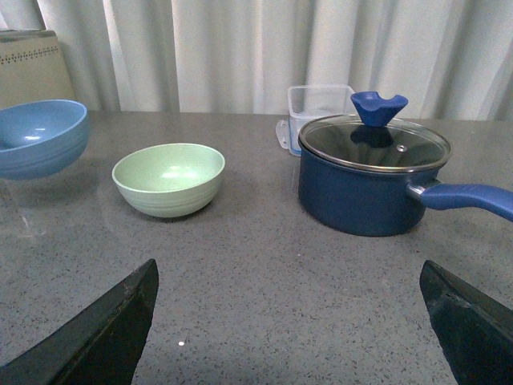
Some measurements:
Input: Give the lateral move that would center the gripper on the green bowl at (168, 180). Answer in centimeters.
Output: Left by 13 cm
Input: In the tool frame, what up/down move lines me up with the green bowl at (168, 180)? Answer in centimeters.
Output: Down by 14 cm
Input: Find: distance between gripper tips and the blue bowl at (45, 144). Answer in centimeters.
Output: About 36 cm
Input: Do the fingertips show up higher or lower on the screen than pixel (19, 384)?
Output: Higher
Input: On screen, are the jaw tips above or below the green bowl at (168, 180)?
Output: Below
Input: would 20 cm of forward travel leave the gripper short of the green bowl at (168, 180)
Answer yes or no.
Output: Yes
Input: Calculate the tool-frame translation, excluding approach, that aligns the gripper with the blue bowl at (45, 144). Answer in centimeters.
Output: Left by 24 cm, then down by 6 cm
